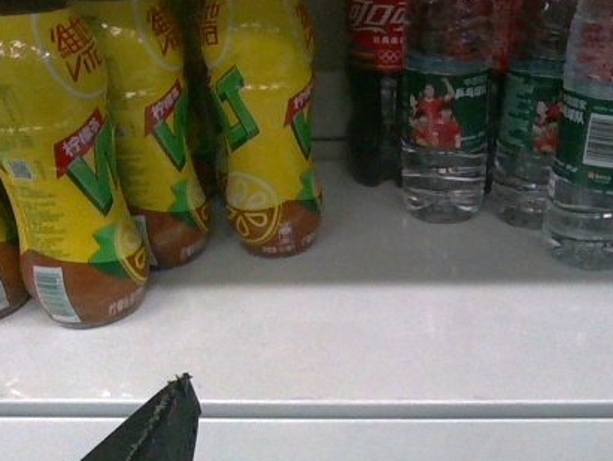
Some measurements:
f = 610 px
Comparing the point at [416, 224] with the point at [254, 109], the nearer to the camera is the point at [254, 109].
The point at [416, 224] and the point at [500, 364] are 17 cm apart.
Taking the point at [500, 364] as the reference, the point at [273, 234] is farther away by 10 cm.
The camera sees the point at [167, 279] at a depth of 40 cm.
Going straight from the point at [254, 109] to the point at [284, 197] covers 6 cm.
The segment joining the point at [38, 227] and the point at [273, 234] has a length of 14 cm.
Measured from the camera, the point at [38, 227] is 33 cm away.
